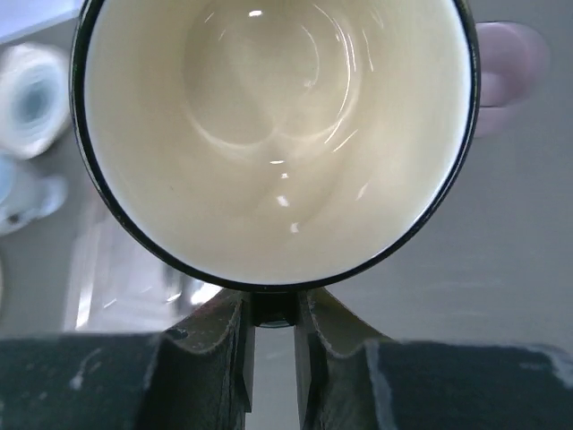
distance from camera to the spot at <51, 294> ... 0.541 m.
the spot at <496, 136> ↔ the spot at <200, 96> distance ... 0.388 m.
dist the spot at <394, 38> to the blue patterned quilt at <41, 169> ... No blue patterned quilt visible.
